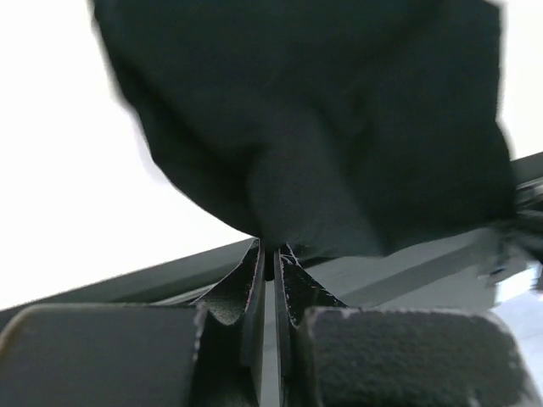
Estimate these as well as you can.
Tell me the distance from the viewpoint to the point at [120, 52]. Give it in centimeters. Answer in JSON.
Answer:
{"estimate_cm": 19.7}
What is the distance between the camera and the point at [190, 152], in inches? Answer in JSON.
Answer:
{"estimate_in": 8.9}
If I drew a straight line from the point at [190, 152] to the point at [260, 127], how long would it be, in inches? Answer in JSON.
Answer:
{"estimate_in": 2.0}
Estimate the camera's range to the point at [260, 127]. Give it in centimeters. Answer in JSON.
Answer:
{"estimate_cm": 23.2}
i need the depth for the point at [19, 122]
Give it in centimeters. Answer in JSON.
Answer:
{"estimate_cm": 18.8}
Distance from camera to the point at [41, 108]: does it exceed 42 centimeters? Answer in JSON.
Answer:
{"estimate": false}
